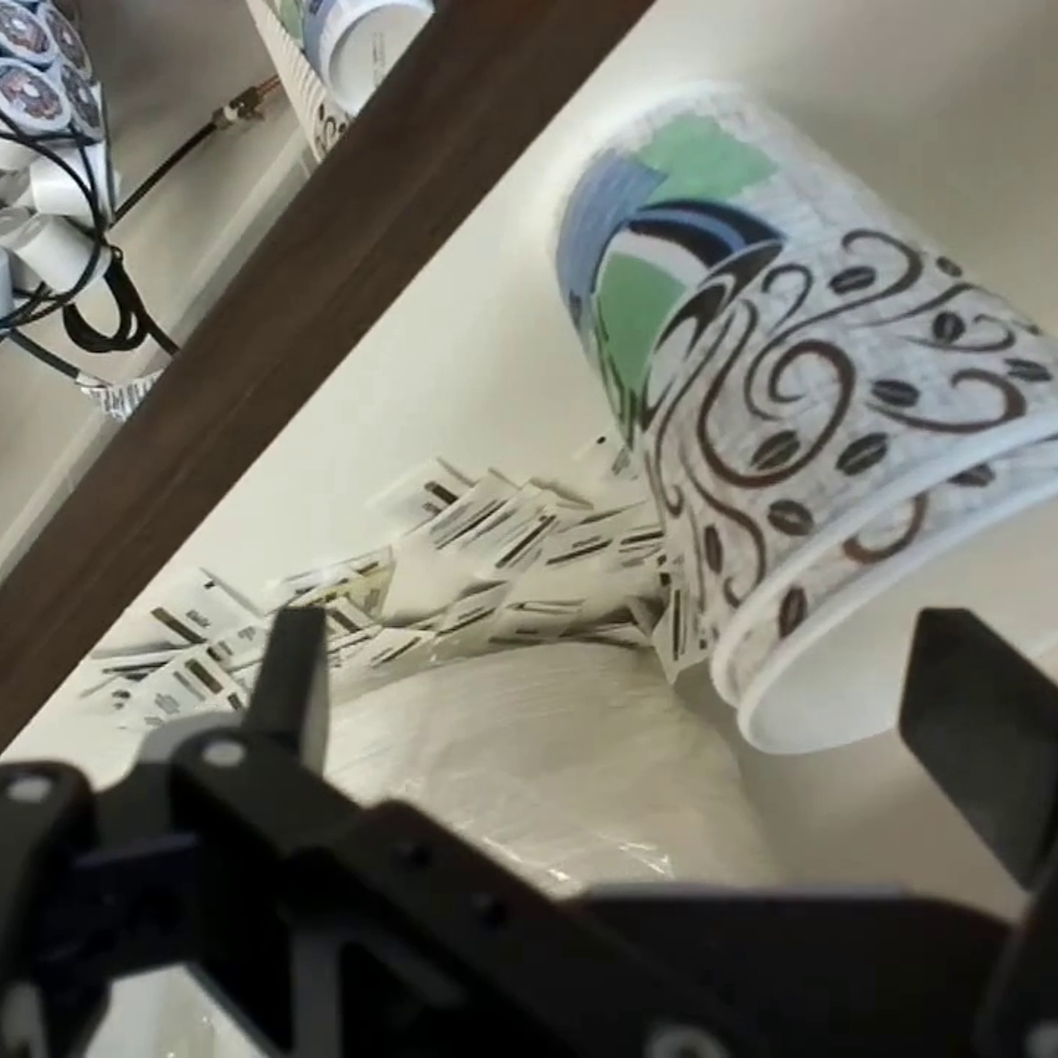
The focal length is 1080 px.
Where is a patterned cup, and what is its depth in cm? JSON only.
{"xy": [816, 369], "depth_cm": 18.2}
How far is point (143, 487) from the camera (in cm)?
32.2
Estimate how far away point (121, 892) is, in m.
0.111
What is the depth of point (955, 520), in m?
0.159
